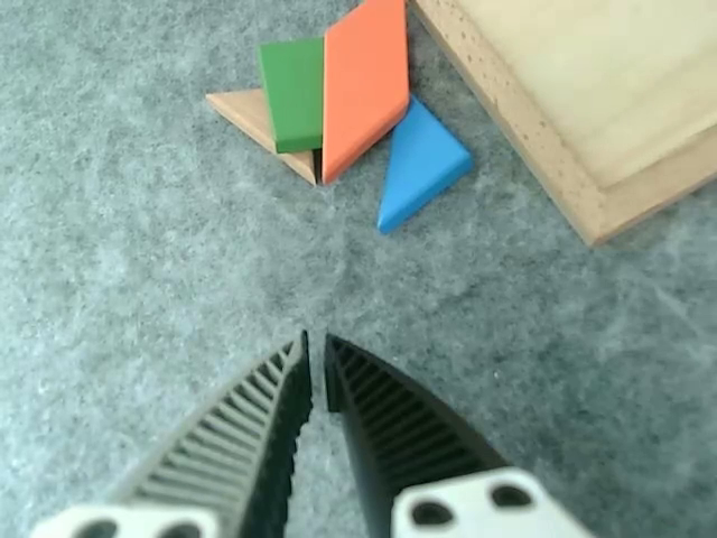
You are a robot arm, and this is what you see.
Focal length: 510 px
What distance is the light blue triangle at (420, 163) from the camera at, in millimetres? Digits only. 142
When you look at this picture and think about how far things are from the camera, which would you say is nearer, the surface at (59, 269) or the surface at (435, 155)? surface at (435, 155)
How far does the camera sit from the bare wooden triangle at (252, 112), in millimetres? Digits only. 154
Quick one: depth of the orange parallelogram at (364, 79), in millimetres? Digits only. 147
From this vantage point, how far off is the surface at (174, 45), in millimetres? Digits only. 184
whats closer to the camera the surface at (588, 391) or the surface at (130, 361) surface at (588, 391)
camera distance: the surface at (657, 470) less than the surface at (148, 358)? Yes.
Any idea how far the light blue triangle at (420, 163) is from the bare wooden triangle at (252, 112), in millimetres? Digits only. 53
